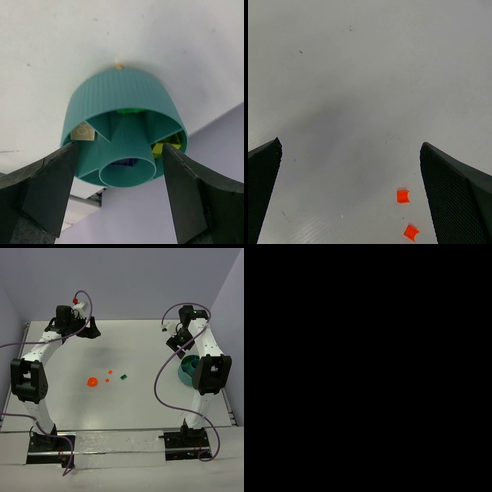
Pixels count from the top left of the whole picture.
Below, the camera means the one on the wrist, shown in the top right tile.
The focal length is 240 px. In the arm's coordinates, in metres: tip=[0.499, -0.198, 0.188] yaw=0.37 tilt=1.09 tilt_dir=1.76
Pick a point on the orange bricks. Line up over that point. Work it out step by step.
Orange bricks: at (403, 195)
Spot straight below the gripper: (311, 152)
Gap right in the image ~ 0.132 m
Gap up in the image ~ -0.059 m
Image right, in the arm's axes = (cos(yaw), sin(yaw)) = (cos(0.37), sin(0.37)) = (0.932, 0.362)
Image up, in the arm's axes = (-sin(yaw), cos(yaw)) = (-0.362, 0.932)
Move = gap right * image right + gap up * image up = 0.132 * (0.932, 0.362) + (-0.059) * (-0.362, 0.932) = (0.144, -0.007) m
Target = tip + move = (0.499, -0.198) + (0.144, -0.007) = (0.643, -0.205) m
Distance to move = sqrt(0.144**2 + (-0.007)**2) = 0.144 m
Lined up before moving (within 0.02 m)? 0.144 >= 0.02, so no
